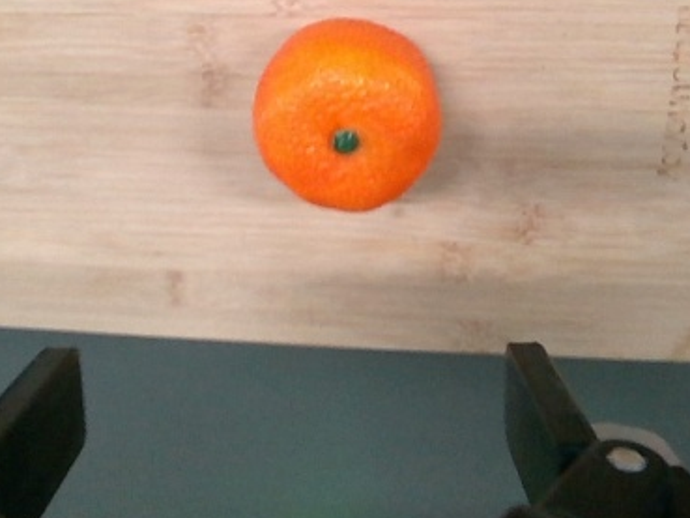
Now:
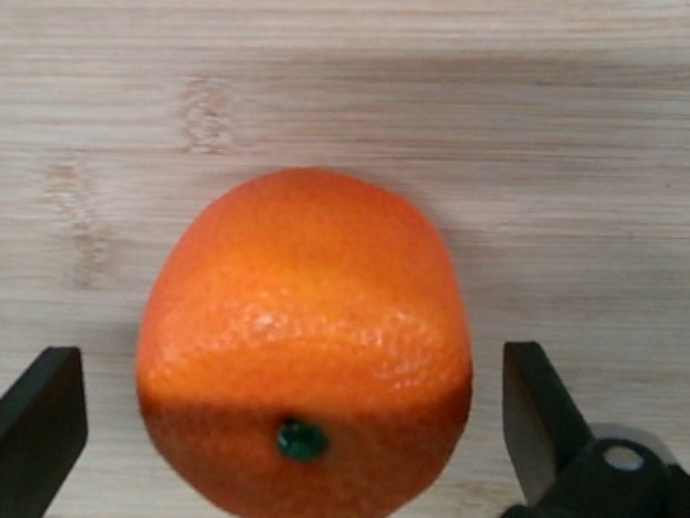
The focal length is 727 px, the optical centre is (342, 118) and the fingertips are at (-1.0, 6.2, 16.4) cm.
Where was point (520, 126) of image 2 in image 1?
out of view
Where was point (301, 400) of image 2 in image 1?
[346, 118]
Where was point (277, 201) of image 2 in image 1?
[330, 26]
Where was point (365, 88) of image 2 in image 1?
out of view
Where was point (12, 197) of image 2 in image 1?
[166, 46]
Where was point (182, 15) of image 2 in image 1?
out of view
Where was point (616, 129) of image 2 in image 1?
out of view
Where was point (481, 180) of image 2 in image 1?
[451, 32]
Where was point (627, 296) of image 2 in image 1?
[542, 108]
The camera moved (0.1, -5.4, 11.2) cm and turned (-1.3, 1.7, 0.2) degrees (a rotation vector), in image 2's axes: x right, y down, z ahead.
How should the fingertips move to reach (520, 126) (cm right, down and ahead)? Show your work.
Match in image 1: out of view, so can't triangulate
Depth by eye ~ 16.4 cm
Right of the camera = (x - centre x) * depth / focal length = (520 - 342) * 16.4 / 727 = 4.0 cm
Down from the camera = (y - centre y) * depth / focal length = (126 - 118) * 16.4 / 727 = 0.2 cm
From the fingertips = (right, down, depth) - fingertips = (4.0, 0.2, 16.4) - (-1.0, 6.2, 16.4) = (5.0, -6.0, 0.0) cm
Between the fingers? no
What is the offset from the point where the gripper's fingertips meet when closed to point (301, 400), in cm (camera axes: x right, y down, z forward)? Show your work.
Match in image 1: (346, 118)
Lens distortion: small
Corrected for the turn = (346, 118) rotated by (1.3, -1.7, -0.2) degrees = (324, 102)
Disparity in y = 102 - 400 = -298 px
Pixels from centre = 102 - 118 = -16 px
Depth = (focal length * move down - pixels from centre * move ahead) / disparity = (727 * (-5.4) - (-16) * 11.2) / (-298) = (-3925.8 - (-179.2)) / (-298) = -3746.6 / (-298) = 12.6 cm
Right of the camera = (x - centre x) * depth / focal length = (301 - 342) * 12.6 / 727 = -0.7 cm
Down from the camera = (y - centre y) * depth / focal length = (400 - 118) * 12.6 / 727 = 4.9 cm
From the fingertips = (right, down, depth) - fingertips = (-0.7, 4.9, 12.6) - (-1.0, 6.2, 16.4) = (0.3, -1.3, -3.8) cm
Between the fingers? maybe
